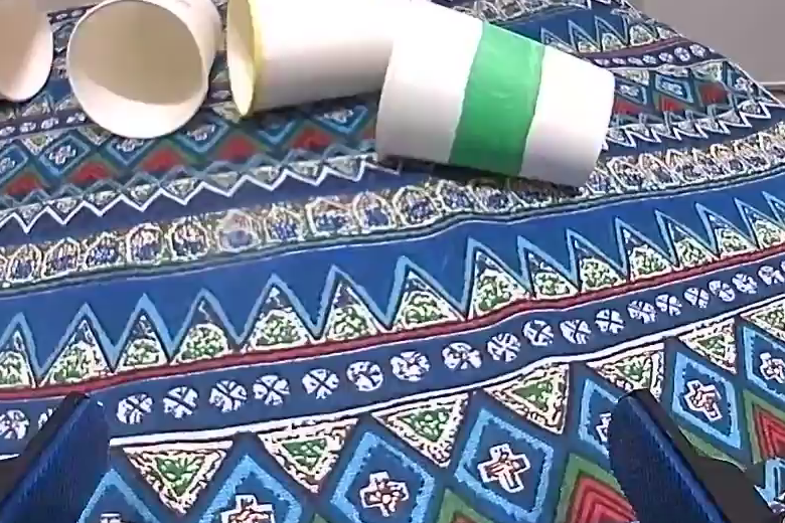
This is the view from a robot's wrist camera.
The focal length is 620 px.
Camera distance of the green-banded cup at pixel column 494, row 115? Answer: The camera is separated from the green-banded cup at pixel column 494, row 115 by 23 centimeters.
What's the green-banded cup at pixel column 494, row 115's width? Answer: The green-banded cup at pixel column 494, row 115 is roughly 6 centimeters across.
